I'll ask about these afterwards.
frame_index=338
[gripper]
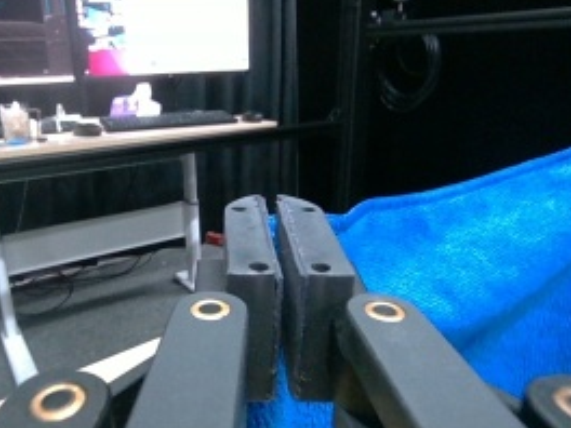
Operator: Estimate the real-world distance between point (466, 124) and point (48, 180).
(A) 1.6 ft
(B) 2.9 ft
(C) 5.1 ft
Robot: C
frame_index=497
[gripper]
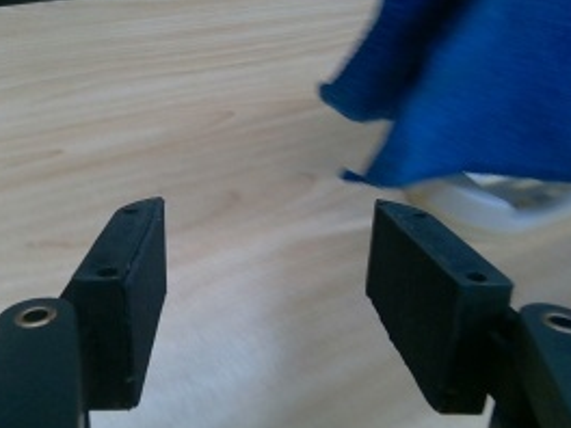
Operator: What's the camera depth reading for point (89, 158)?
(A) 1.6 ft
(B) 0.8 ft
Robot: B
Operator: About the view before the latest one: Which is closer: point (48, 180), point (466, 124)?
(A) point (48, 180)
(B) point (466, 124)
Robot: B
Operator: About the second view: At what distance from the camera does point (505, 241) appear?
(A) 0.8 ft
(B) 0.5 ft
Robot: A
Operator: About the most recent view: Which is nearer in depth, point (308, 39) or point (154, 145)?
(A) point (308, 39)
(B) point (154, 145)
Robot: B
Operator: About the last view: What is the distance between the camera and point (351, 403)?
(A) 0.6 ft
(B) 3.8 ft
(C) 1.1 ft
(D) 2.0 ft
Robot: A
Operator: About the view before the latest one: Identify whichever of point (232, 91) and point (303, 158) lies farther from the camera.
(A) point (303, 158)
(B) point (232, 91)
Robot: B
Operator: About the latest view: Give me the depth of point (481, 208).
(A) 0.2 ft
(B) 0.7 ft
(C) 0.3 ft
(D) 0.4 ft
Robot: B
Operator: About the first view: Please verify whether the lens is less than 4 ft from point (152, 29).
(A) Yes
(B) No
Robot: B
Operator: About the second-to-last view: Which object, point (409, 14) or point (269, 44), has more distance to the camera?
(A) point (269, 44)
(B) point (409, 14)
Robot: A
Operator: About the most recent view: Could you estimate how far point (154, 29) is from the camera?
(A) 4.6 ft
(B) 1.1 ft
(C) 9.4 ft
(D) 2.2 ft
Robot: B
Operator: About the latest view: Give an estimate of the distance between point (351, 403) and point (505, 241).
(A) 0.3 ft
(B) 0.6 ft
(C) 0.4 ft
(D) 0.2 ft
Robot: C
